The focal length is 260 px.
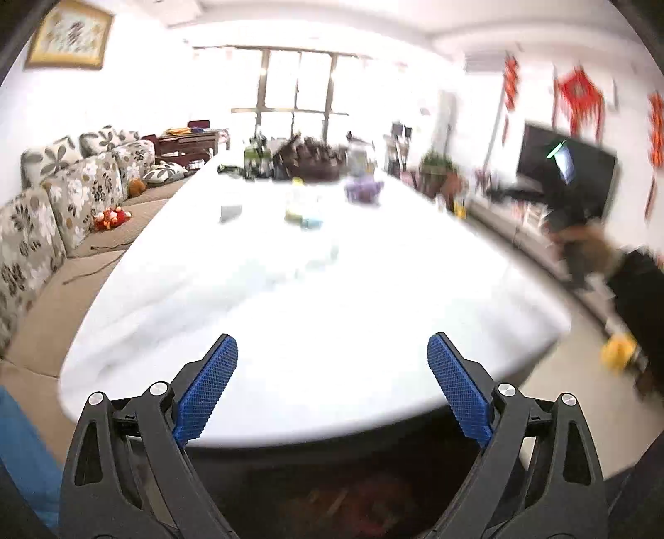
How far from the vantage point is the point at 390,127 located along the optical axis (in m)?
4.177

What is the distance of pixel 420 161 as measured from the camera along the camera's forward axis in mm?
3227

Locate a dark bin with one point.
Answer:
(353, 498)

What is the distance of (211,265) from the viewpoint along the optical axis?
0.326m

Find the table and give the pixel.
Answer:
[290, 331]

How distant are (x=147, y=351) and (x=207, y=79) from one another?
4648mm

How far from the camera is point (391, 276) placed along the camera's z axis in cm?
35.9

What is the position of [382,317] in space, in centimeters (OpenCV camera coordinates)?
(5.6, 5.2, 28.6)

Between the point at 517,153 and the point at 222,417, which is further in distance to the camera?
the point at 517,153

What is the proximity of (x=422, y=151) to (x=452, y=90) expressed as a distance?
1129mm

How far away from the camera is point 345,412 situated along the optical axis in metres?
0.184

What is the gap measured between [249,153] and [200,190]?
239 mm

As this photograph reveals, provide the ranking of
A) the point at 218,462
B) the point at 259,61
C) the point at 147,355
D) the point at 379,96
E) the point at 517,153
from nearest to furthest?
the point at 218,462, the point at 147,355, the point at 517,153, the point at 259,61, the point at 379,96

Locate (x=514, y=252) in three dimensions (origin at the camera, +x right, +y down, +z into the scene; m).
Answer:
(1.968, -0.210, 2.269)

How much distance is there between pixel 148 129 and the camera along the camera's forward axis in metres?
1.957

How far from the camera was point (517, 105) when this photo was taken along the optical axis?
185.1 cm

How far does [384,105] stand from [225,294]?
5004 mm

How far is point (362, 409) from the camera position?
0.188m
